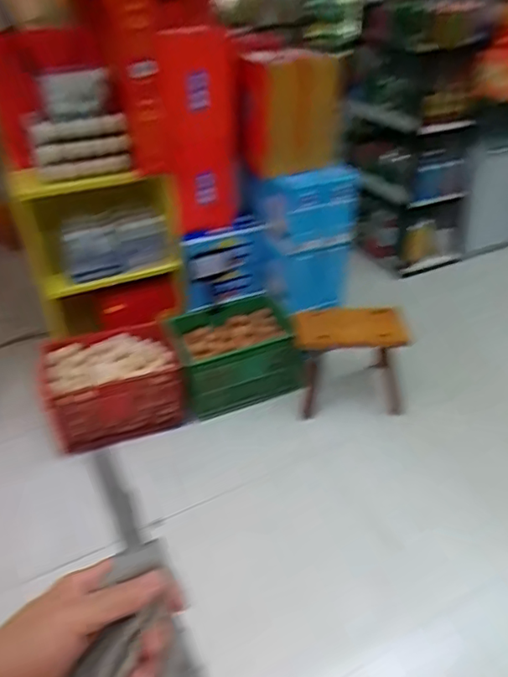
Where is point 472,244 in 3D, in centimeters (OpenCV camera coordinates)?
(109.1, -47.1, 264.2)

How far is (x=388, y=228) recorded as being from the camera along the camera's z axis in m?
2.617

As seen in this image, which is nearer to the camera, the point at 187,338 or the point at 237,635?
the point at 237,635

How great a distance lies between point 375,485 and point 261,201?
41.94 inches

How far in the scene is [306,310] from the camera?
2.021 metres

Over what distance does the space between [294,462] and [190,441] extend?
0.383 meters

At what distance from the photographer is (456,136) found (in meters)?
2.377

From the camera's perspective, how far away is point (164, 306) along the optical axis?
2.067 m

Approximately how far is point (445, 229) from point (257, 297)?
3.854ft

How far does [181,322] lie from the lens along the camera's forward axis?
6.557 feet

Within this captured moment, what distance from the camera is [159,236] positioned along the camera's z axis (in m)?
1.934

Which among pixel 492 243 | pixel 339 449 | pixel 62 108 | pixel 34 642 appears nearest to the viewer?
pixel 34 642

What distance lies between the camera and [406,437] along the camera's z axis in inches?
73.21

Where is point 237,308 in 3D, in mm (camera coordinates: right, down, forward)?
(-62, -114, 2020)

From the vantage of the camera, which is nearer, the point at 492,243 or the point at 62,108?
the point at 62,108

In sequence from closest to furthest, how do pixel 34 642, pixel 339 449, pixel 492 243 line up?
pixel 34 642 < pixel 339 449 < pixel 492 243

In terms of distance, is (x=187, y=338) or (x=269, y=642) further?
(x=187, y=338)

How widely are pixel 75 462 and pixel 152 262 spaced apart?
737 millimetres

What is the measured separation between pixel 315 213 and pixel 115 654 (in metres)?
1.594

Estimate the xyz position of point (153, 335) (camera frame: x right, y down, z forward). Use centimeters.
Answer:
(-36.9, -1.1, 194.6)

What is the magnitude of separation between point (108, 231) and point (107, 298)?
0.938 ft

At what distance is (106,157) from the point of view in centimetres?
168.5

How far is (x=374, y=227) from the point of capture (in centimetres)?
262.8
